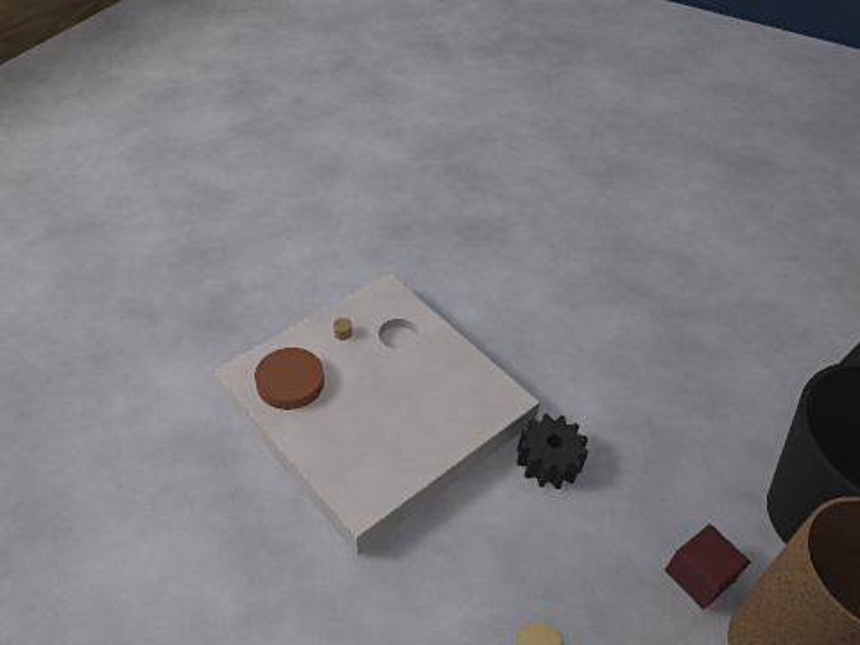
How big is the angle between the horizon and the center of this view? 47 degrees
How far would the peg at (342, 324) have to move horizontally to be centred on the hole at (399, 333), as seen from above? 3.2 centimeters
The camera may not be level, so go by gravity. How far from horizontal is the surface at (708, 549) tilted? 0 degrees
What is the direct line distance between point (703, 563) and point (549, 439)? 9.5 centimeters
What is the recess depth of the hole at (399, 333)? 0.7 centimeters
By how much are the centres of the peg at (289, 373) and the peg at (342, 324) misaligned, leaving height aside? 4.5 centimeters
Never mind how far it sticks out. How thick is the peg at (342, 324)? 1.1 centimeters
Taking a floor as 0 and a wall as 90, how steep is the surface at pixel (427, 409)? 0 degrees
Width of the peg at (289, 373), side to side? 3.7 centimeters
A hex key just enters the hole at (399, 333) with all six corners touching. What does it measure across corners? 2.4 centimeters
